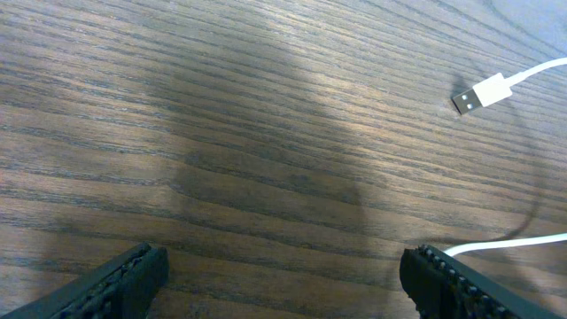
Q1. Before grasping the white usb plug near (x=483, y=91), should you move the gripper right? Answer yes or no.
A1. yes

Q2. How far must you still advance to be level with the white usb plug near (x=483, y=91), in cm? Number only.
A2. 9.7

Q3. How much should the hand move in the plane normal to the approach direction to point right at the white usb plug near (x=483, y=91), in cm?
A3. 11.6 right and 3.5 up

